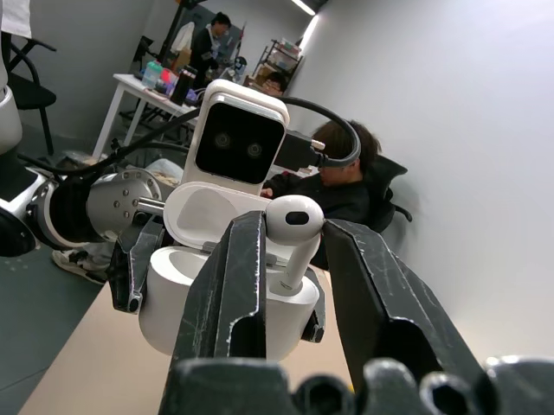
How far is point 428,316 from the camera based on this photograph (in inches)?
2.40

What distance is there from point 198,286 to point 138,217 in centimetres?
9.4

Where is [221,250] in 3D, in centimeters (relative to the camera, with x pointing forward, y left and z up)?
(7.5, 1.1, -1.0)

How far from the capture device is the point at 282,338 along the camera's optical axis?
0.115 metres

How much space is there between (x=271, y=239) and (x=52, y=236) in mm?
260

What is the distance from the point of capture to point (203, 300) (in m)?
0.063

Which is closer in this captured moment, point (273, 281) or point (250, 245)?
point (250, 245)

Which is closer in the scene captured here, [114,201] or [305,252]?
[305,252]

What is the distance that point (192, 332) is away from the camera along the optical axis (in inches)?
2.31

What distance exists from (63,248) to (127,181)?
11.1 centimetres

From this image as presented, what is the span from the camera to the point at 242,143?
17.5cm

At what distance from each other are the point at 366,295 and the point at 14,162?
1.046 feet

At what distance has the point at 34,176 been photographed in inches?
11.51

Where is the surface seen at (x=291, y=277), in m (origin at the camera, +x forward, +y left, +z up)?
(0.119, -0.007, -0.025)

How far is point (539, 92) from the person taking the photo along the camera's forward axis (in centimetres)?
92.5

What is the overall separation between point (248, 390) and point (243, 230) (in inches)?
1.65

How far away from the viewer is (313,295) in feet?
0.411

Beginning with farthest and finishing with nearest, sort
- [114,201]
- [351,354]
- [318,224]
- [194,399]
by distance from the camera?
1. [114,201]
2. [318,224]
3. [351,354]
4. [194,399]

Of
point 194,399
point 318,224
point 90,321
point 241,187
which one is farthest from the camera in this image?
point 90,321

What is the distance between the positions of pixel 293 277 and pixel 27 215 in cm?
27.0

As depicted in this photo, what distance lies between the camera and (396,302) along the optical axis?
0.062 m

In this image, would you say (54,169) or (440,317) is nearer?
(440,317)

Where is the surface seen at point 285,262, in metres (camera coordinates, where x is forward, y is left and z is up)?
(0.135, -0.005, -0.022)
